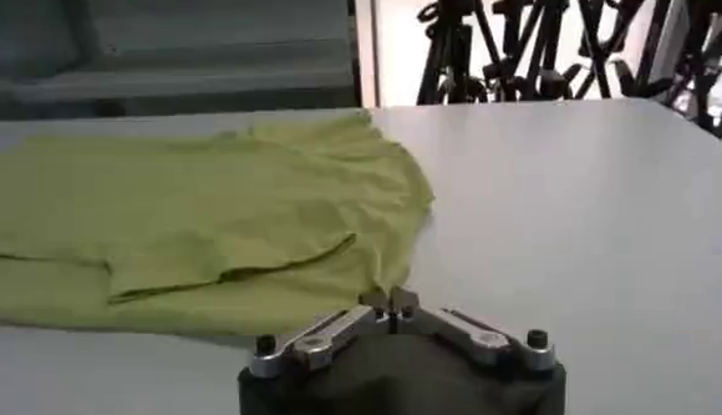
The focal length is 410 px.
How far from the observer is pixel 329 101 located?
4.545 feet

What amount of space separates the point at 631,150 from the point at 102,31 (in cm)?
155.9

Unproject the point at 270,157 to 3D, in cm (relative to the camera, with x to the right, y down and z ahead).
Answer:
(-9.4, -5.2, 43.7)

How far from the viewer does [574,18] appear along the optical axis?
124.6 cm

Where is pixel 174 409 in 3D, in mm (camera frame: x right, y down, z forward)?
(-88, 96, 197)

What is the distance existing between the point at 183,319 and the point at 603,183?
0.339 metres

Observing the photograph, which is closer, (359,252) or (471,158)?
(359,252)

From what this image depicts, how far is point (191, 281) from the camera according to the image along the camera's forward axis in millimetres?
273

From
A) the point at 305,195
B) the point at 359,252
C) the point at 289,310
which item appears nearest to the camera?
the point at 289,310

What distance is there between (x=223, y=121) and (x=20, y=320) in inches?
13.73

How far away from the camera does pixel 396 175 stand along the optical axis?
37.9cm

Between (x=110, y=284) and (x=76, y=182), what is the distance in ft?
0.656

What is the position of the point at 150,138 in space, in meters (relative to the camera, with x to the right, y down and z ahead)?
(-0.254, -0.082, 0.507)

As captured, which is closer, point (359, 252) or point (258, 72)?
point (359, 252)

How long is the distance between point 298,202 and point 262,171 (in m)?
0.085

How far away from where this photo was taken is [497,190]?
0.349 metres

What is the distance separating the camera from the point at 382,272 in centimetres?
26.9

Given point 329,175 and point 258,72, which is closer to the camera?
point 329,175

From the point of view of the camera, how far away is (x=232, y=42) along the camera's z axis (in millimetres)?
1354

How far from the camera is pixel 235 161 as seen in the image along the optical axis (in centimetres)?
43.9

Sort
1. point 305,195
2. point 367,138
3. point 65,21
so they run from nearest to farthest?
point 305,195, point 367,138, point 65,21

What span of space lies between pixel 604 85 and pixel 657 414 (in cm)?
117.2

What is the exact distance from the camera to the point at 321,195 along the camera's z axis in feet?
1.173
